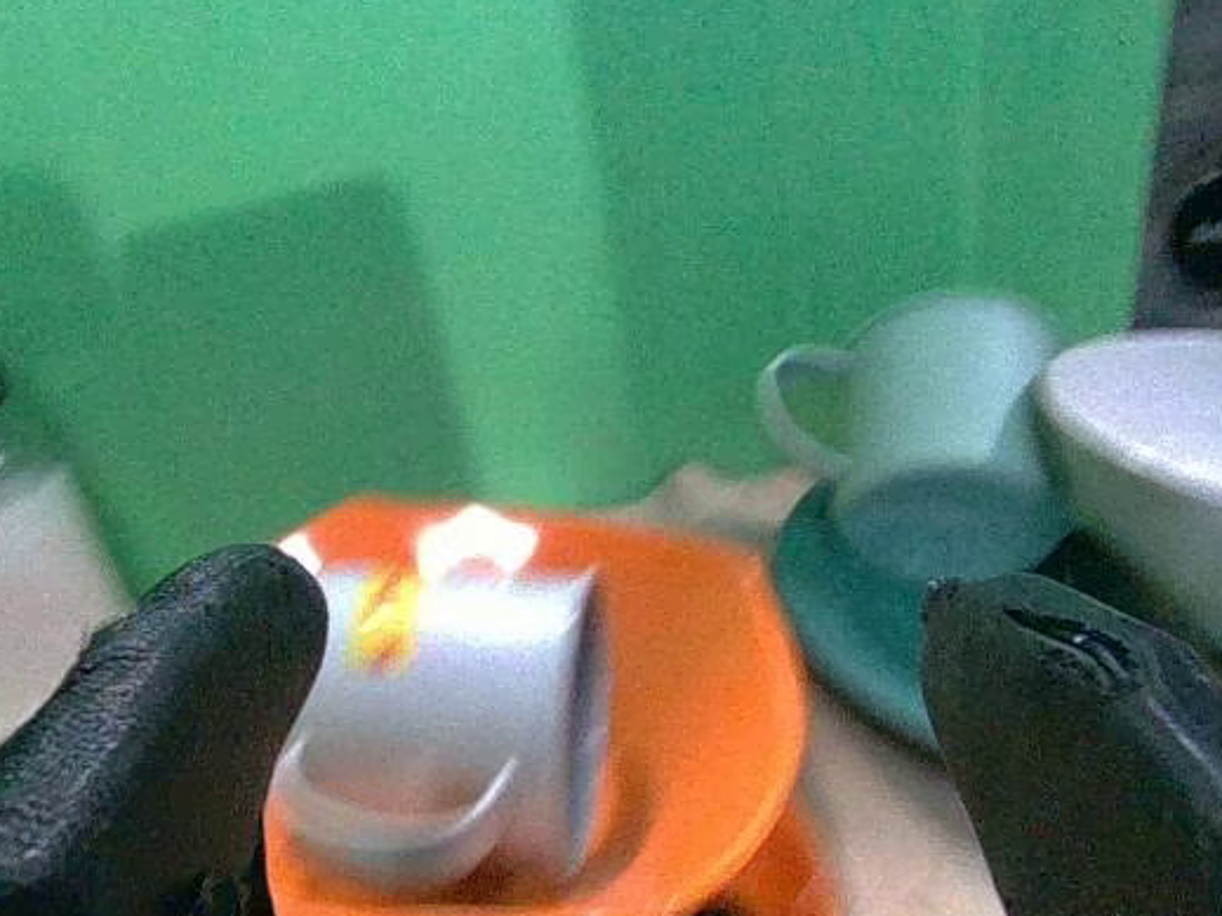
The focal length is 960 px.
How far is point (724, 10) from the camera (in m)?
0.366
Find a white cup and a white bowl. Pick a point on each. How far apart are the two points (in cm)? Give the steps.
White cup: at (446, 747), depth ≈ 22.6 cm
White bowl: at (1209, 493), depth ≈ 23.4 cm
Difference in the image plane ≈ 19.6 cm
Depth difference = 23.4 - 22.6 = 0.8 cm
Straight-line distance = sqrt(difference in the image plane^2 + depth difference^2) = sqrt(19.6^2 + 0.8^2) = 19.6 cm
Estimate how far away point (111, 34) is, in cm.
34.9
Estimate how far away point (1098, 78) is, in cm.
38.7
